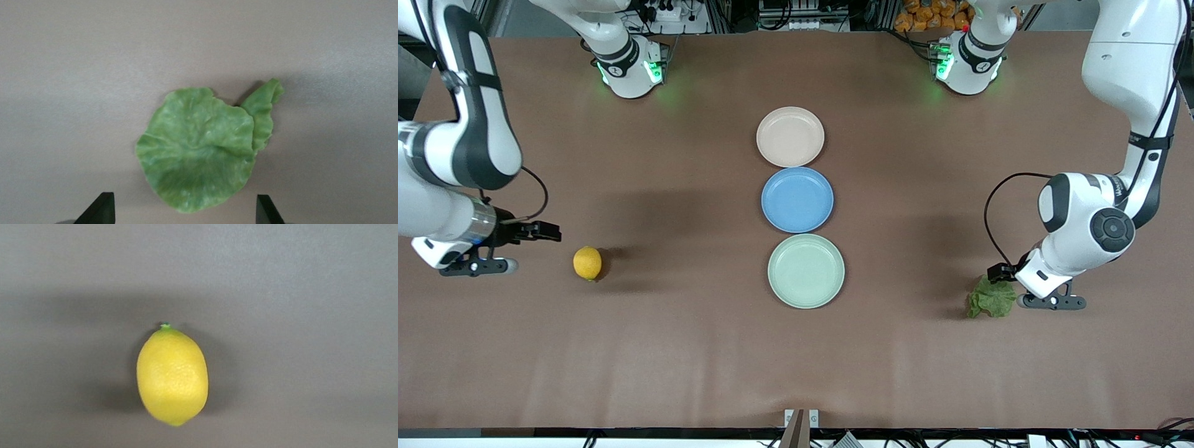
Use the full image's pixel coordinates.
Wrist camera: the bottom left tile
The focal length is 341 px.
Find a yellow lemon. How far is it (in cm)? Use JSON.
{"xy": [171, 375], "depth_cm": 28.9}
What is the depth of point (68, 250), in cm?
32.0
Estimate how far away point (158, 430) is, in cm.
36.6
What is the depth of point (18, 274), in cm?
32.6
